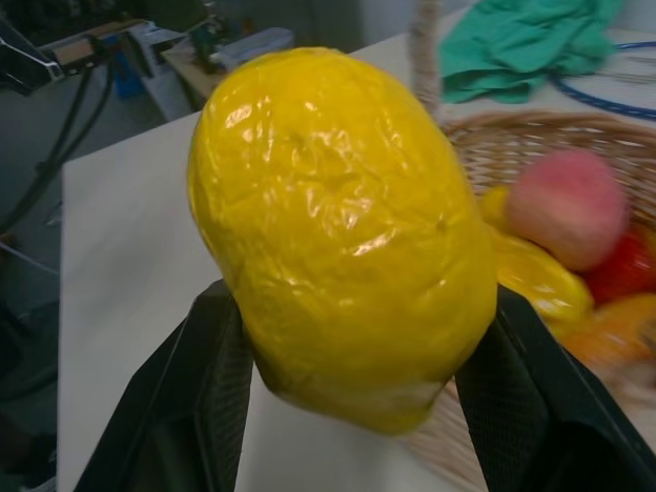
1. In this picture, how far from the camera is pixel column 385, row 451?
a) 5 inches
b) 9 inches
b
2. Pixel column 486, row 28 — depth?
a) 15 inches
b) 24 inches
b
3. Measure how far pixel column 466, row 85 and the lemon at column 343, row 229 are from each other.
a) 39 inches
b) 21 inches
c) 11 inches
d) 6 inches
b
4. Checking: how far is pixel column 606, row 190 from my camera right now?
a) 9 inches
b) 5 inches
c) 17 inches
a
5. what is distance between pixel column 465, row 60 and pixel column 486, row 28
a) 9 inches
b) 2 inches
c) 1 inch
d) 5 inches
d
